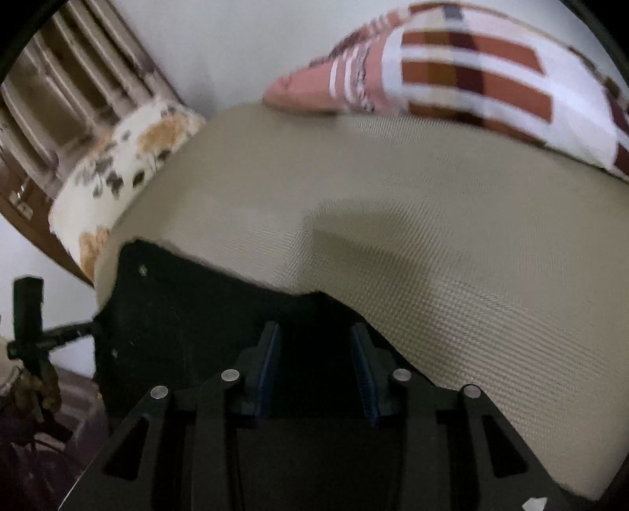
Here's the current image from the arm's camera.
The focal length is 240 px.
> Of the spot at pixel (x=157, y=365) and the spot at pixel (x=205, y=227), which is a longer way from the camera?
The spot at pixel (x=205, y=227)
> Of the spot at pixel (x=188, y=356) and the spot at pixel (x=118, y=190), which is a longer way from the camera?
The spot at pixel (x=118, y=190)
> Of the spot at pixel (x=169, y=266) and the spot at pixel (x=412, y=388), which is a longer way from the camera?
The spot at pixel (x=169, y=266)
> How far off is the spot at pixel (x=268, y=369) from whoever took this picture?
8.4 cm
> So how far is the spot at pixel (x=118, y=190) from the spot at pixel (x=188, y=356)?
54.0 cm
